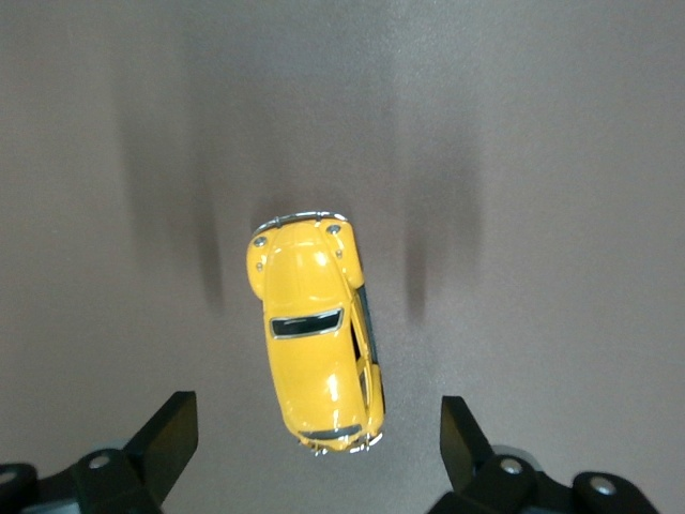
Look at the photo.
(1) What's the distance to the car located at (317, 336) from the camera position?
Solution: Approx. 0.16 metres
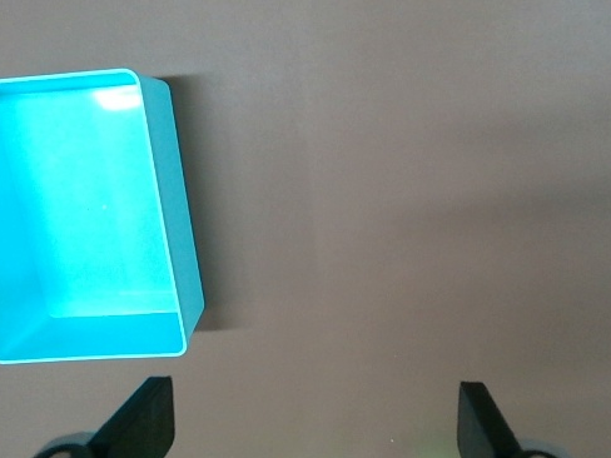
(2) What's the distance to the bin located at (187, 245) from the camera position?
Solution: Approx. 0.61 metres
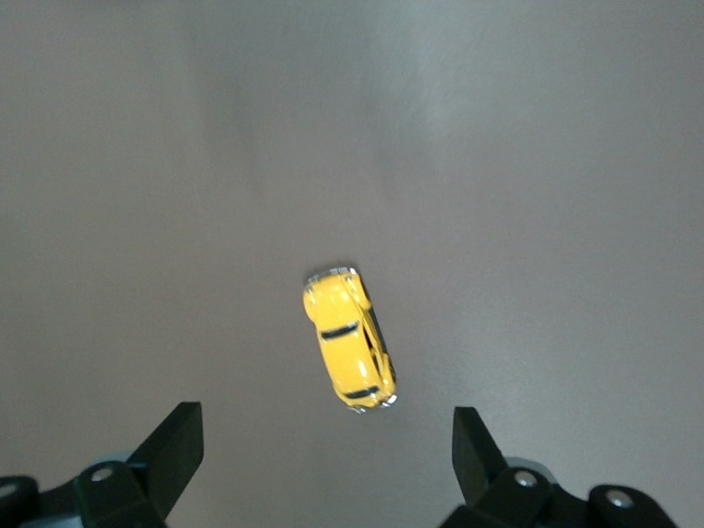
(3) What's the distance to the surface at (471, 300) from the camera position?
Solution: Approx. 0.32 metres
